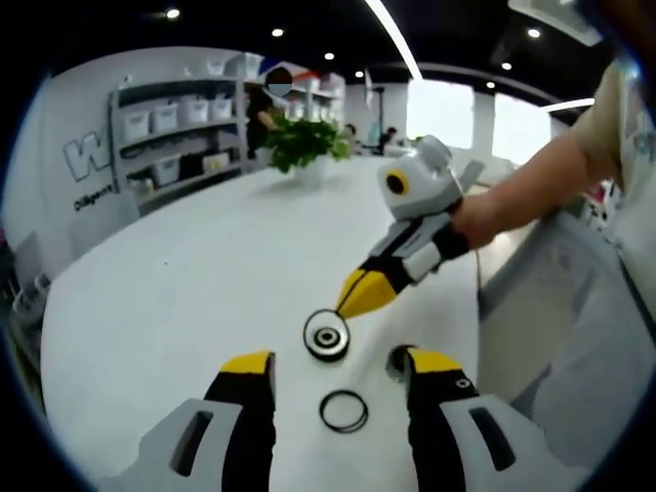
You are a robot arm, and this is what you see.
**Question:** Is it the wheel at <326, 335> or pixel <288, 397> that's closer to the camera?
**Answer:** Pixel <288, 397>

